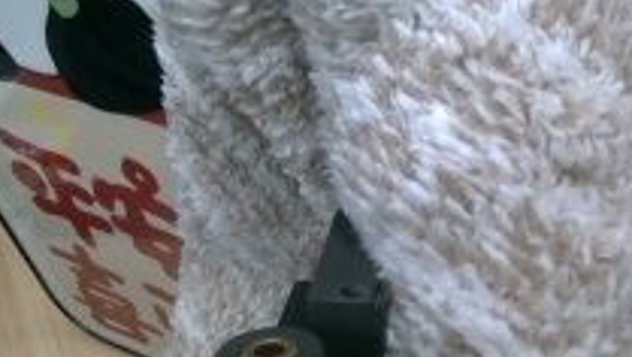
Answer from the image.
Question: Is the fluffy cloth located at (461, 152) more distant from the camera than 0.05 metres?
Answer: yes

